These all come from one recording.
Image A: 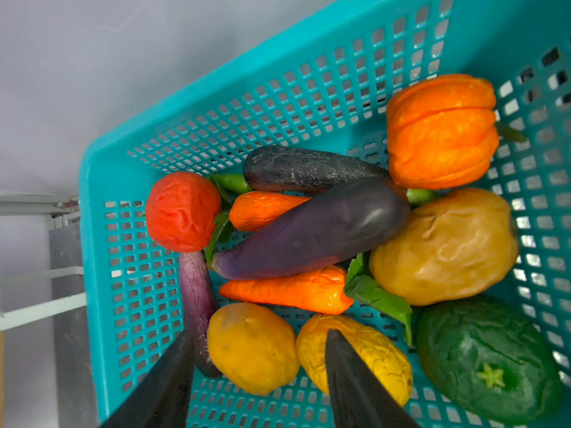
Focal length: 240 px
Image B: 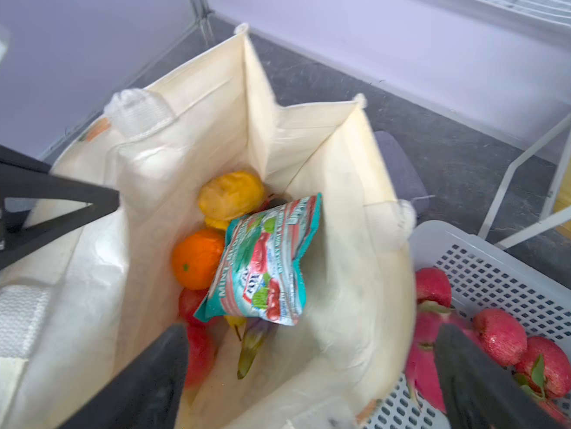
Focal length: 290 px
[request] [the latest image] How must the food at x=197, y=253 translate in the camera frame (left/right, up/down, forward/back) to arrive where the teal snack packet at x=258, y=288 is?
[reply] Right 0.083 metres / down 0.017 metres / back 0.059 metres.
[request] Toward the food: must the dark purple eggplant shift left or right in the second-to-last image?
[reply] Left.
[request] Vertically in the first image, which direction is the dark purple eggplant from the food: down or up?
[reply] Up.
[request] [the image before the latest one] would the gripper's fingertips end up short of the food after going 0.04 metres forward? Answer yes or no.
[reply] Yes.
